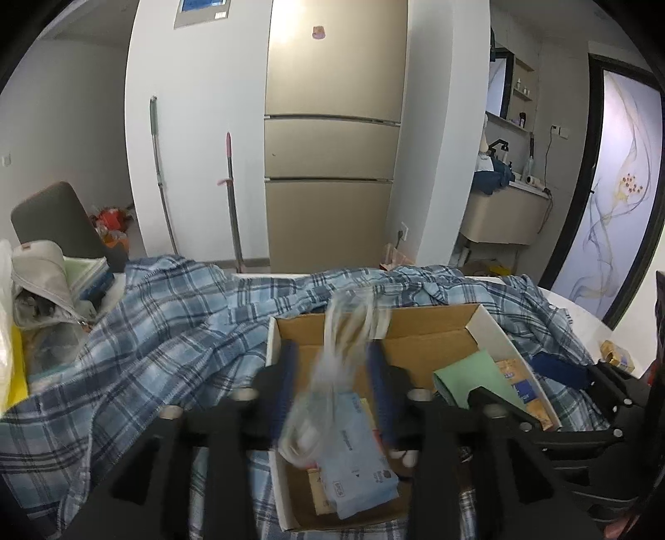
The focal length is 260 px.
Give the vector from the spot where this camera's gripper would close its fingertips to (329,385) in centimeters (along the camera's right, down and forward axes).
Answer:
(-0.2, 3.3, 2.4)

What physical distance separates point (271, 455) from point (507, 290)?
14.10 inches

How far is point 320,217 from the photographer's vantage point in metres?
1.032

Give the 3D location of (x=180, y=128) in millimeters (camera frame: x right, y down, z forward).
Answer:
(-853, -855, 1058)

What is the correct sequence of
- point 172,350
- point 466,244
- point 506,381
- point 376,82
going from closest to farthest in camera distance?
point 506,381 < point 172,350 < point 376,82 < point 466,244

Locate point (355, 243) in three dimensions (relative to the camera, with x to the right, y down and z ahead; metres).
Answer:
(0.105, -0.164, 1.134)

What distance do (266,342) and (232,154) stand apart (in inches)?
52.45

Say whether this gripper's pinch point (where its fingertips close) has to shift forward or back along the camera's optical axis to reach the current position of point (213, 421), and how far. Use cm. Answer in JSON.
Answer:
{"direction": "back", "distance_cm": 6.6}

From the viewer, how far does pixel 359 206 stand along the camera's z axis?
40.61 inches

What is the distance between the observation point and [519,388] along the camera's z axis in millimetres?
177

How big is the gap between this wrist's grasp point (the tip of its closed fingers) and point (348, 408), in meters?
0.055

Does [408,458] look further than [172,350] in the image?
No

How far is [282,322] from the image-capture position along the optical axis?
23.5 cm

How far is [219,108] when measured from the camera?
41.46 inches

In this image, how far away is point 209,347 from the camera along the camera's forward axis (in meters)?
0.217

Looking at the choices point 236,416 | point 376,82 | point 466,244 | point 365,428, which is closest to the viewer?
point 236,416

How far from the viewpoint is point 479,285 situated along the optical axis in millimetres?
314

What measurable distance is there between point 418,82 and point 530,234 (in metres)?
1.248

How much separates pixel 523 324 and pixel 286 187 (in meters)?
0.894

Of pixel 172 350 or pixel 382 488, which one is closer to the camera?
pixel 382 488

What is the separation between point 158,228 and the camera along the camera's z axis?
1.356 meters

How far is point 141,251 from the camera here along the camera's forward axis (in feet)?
5.779

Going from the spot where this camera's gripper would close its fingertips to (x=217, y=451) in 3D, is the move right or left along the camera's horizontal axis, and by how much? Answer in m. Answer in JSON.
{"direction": "left", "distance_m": 0.030}

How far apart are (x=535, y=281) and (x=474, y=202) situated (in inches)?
42.31

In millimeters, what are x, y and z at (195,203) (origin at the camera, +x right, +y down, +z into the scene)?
(-829, -463, 1340)

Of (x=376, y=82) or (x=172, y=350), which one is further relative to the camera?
(x=376, y=82)

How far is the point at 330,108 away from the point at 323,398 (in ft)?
3.081
